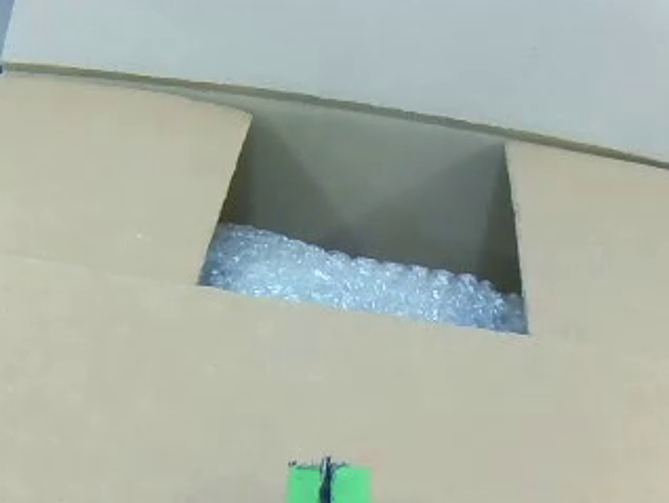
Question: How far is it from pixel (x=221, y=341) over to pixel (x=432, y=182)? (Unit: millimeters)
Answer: I'd say 165 mm.

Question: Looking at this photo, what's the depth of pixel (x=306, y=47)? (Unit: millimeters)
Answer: 320 mm from the camera.

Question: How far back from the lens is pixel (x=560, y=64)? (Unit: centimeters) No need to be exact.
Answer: Estimated at 32 cm.

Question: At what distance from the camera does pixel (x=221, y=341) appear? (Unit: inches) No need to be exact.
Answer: Roughly 8 in from the viewpoint.

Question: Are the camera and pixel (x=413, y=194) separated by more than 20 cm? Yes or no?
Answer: Yes

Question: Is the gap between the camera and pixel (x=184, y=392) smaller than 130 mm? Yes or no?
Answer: No

